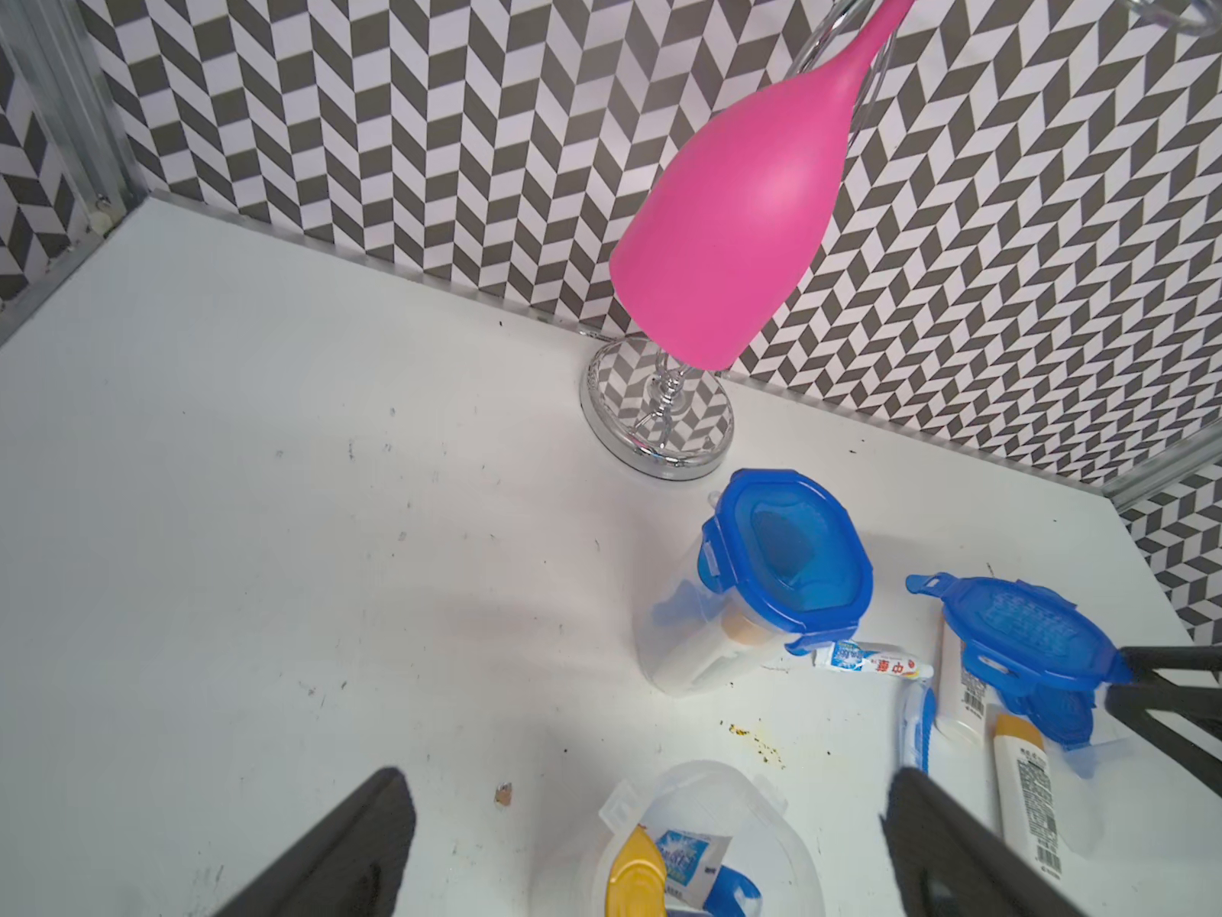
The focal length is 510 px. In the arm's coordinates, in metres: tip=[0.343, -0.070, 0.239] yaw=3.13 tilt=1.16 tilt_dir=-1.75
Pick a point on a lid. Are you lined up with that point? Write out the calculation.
Lid: at (780, 536)
Where the gripper would land, going straight down: (474, 869)
Offset right in the image ~ 0.110 m
Offset up in the image ~ 0.121 m
Image right, in the arm's axes = (cos(yaw), sin(yaw)) = (cos(3.13), sin(3.13)) = (-1.000, 0.012)
Image up, in the arm's axes = (-sin(yaw), cos(yaw)) = (-0.012, -1.000)
Move = offset right * image right + offset up * image up = 0.110 * (-1.000, 0.012) + 0.121 * (-0.012, -1.000) = (-0.111, -0.120) m
Target = tip + move = (0.343, -0.070) + (-0.111, -0.120) = (0.232, -0.190) m
Length of the move = sqrt((-0.111)**2 + (-0.120)**2) = 0.163 m
Lined up (within 0.02 m)? 0.163 >= 0.02, so no
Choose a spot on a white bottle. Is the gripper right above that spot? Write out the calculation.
White bottle: at (1025, 785)
Where the gripper would land, going straight down: (474, 869)
Offset right in the image ~ 0.387 m
Offset up in the image ~ 0.053 m
Image right, in the arm's axes = (cos(yaw), sin(yaw)) = (cos(3.13), sin(3.13)) = (-1.000, 0.012)
Image up, in the arm's axes = (-sin(yaw), cos(yaw)) = (-0.012, -1.000)
Move = offset right * image right + offset up * image up = 0.387 * (-1.000, 0.012) + 0.053 * (-0.012, -1.000) = (-0.388, -0.048) m
Target = tip + move = (0.343, -0.070) + (-0.388, -0.048) = (-0.045, -0.118) m
Length of the move = sqrt((-0.388)**2 + (-0.048)**2) = 0.391 m
Lined up (within 0.02 m)? 0.391 >= 0.02, so no
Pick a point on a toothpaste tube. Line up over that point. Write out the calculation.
Toothpaste tube: at (893, 657)
Where the gripper would land, going straight down: (474, 869)
Offset right in the image ~ 0.298 m
Offset up in the image ~ 0.134 m
Image right, in the arm's axes = (cos(yaw), sin(yaw)) = (cos(3.13), sin(3.13)) = (-1.000, 0.012)
Image up, in the arm's axes = (-sin(yaw), cos(yaw)) = (-0.012, -1.000)
Move = offset right * image right + offset up * image up = 0.298 * (-1.000, 0.012) + 0.134 * (-0.012, -1.000) = (-0.300, -0.130) m
Target = tip + move = (0.343, -0.070) + (-0.300, -0.130) = (0.043, -0.200) m
Length of the move = sqrt((-0.300)**2 + (-0.130)**2) = 0.327 m
Lined up already (within 0.02 m)? 0.327 >= 0.02, so no
